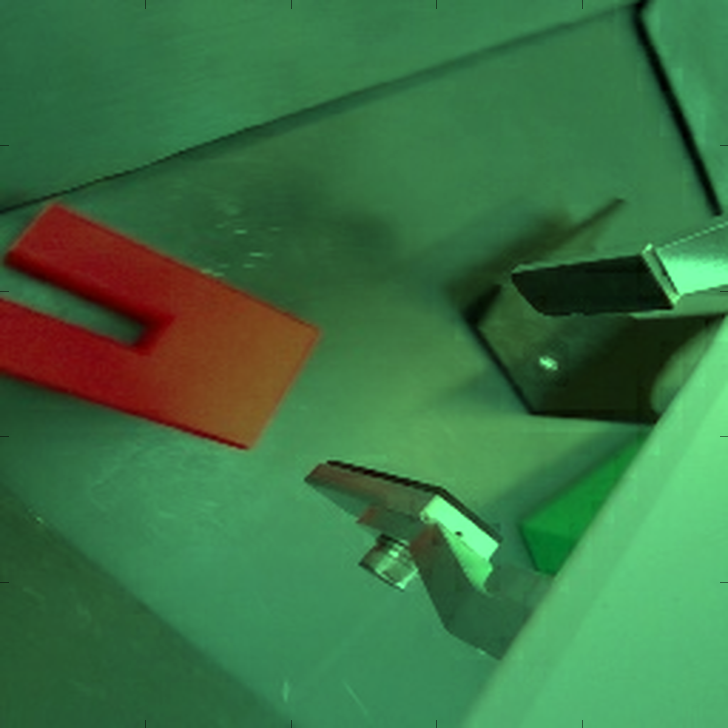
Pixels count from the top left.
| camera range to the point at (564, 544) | 290 millimeters |
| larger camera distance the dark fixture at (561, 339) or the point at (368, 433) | the dark fixture at (561, 339) |
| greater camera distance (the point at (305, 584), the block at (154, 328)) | the point at (305, 584) |
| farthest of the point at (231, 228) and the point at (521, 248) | the point at (521, 248) |
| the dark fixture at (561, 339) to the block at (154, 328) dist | 222 millimeters |
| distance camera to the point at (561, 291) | 178 millimeters |
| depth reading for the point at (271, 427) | 231 millimeters |
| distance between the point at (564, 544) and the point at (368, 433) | 130 millimeters |
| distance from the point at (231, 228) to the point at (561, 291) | 125 millimeters |
